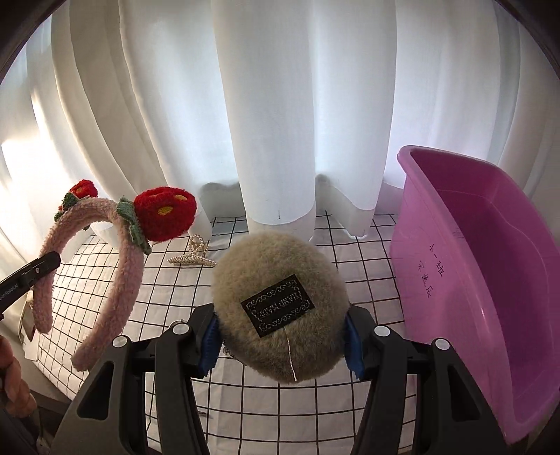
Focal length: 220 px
depth at the spot at pixel 410,300 (cm):
25
depth at the spot at pixel 330,190 (cm):
39
depth at the spot at pixel 424,301 (cm):
20
depth at the spot at pixel 383,256 (cm):
35
